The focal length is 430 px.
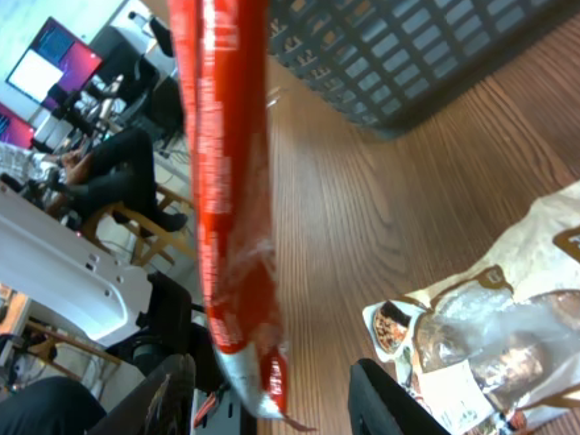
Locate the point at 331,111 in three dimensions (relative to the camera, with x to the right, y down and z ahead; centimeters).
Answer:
(6.6, -17.0, 69.1)

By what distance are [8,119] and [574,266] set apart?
3624mm

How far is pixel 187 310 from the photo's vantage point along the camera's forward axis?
1.448ft

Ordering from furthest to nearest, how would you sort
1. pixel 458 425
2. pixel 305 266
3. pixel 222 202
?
pixel 305 266 > pixel 458 425 > pixel 222 202

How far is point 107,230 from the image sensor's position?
2.655 meters

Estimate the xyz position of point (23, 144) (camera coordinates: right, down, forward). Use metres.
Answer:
(-1.866, -0.511, 2.902)

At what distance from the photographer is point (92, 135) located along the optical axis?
2490 mm

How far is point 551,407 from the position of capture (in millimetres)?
276

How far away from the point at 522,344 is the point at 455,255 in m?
0.112

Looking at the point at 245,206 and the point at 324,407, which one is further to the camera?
the point at 324,407

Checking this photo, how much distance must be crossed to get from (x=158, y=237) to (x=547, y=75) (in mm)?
2100

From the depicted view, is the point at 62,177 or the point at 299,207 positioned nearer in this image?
the point at 299,207

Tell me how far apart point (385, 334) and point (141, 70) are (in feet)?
12.427

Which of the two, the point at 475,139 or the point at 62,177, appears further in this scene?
the point at 62,177

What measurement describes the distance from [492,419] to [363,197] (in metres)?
0.297

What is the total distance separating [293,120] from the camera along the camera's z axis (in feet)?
2.518

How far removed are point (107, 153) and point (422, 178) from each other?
208.5cm

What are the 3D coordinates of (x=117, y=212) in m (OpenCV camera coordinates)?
(-0.854, -0.023, 2.085)

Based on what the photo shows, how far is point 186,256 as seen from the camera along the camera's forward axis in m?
2.534

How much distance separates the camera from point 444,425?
0.949 feet

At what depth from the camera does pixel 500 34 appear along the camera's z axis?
448 mm

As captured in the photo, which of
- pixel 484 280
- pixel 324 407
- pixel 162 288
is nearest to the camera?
pixel 484 280

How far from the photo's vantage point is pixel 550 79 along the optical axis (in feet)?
1.407
